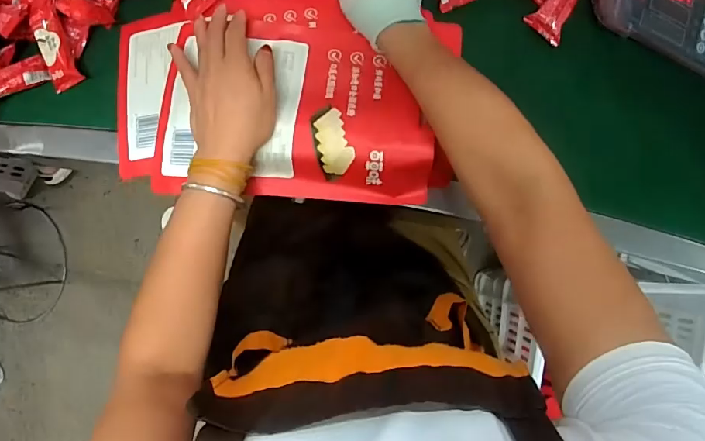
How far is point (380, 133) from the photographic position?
1.483ft

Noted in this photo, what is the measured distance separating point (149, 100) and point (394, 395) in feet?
1.371

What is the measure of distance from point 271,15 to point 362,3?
0.405ft

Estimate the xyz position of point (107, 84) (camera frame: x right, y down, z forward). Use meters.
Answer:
(-0.289, -0.171, 0.505)

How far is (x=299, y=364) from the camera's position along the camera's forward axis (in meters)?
0.307

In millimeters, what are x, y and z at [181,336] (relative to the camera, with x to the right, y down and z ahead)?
(-142, 98, 375)

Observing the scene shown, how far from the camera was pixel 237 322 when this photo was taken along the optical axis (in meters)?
0.511

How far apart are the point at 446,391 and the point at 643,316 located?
0.141 metres

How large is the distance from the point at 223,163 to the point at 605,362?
0.339 meters

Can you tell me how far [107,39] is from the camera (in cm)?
50.5

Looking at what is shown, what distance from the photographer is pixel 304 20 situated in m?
0.512

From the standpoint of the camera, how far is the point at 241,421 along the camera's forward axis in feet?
0.853

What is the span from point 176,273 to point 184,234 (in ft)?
0.113

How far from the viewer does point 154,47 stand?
0.496 meters

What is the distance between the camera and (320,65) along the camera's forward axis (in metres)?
0.485

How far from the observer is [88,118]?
0.497 meters

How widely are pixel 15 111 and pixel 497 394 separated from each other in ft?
2.014

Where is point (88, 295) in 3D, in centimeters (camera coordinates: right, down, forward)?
(-67.3, 19.2, 107.6)
